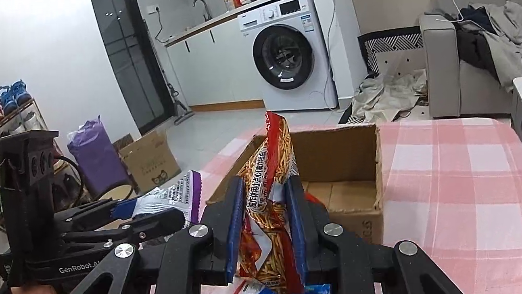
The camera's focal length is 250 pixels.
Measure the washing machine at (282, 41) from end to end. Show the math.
Actual span ≈ 93.6 cm
Opposite edges: (273, 1), (299, 110)
Span in the image = √((299 − 273)² + (110 − 1)²) = 112 px
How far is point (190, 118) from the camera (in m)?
2.888
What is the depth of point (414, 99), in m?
1.633
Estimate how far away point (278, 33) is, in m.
1.853
